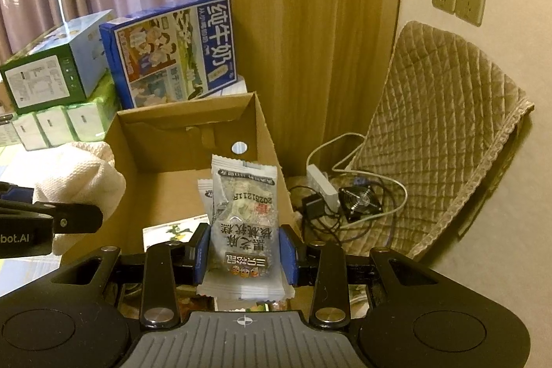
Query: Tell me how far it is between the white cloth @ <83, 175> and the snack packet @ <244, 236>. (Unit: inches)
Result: 3.8 in
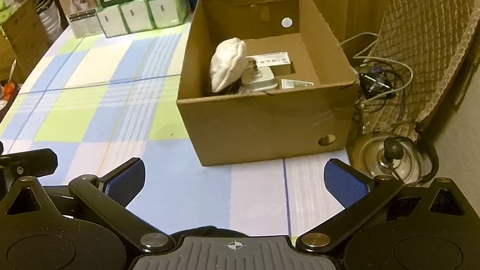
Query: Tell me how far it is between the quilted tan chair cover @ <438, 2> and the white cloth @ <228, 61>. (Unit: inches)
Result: 24.0 in
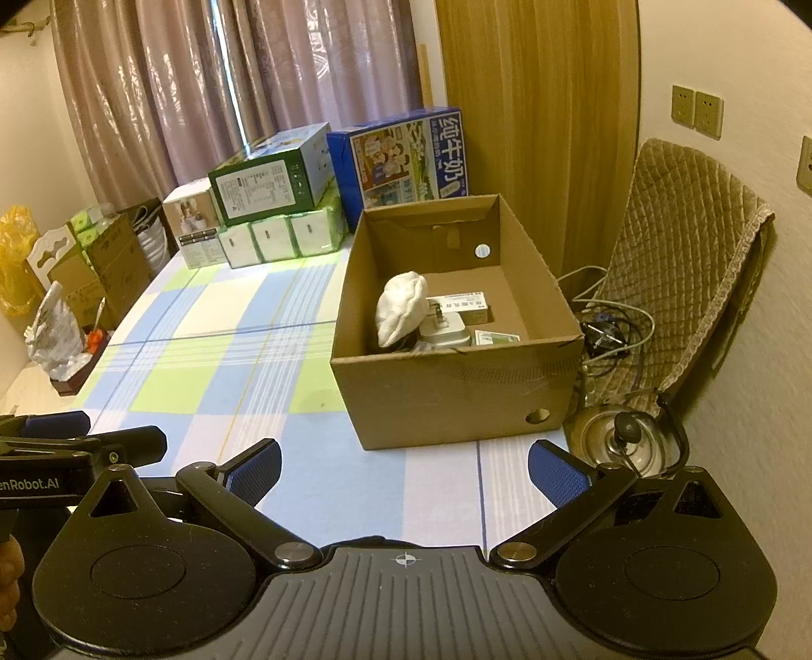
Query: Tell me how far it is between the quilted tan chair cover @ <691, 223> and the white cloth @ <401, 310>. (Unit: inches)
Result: 24.2 in
